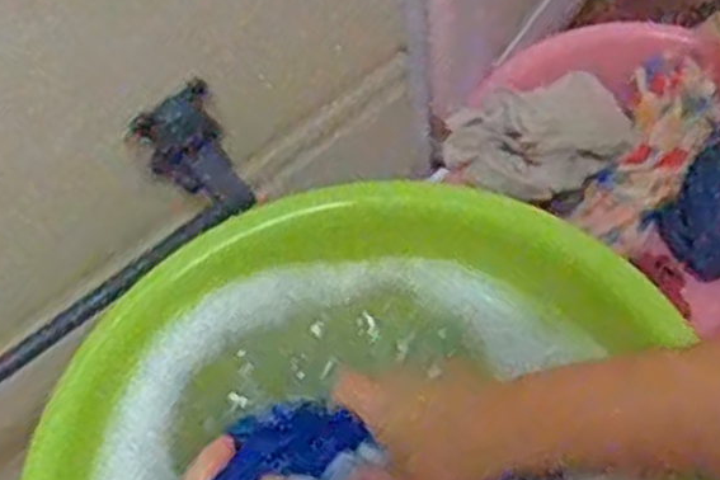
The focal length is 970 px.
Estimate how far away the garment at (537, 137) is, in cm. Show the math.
Opposite edges: (443, 165), (631, 122)
True size ≈ 16.4 cm
Apparent size = √((631 - 443)² + (165 - 122)²) = 193 px
Distance from the camera = focal length · true size / apparent size = 970 · 16.4 / 193 = 82.4 cm
